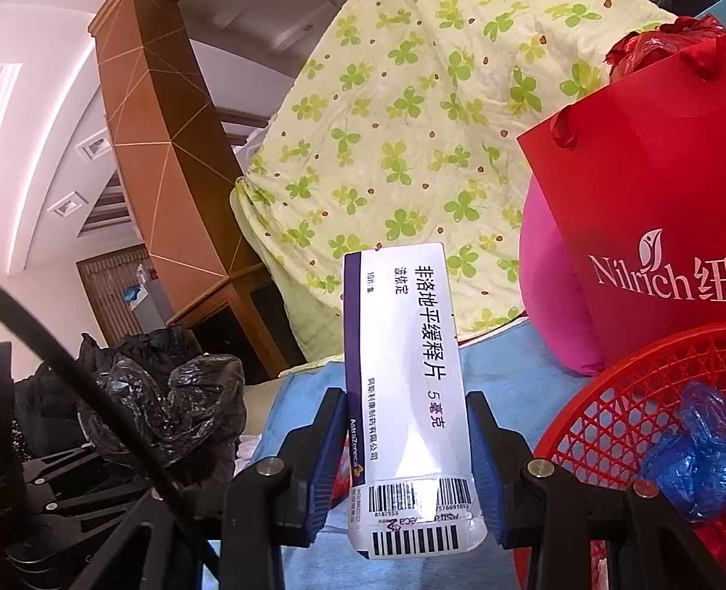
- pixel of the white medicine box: column 404, row 358
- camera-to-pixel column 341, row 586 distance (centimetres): 29.8
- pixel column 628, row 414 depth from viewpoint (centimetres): 20.2
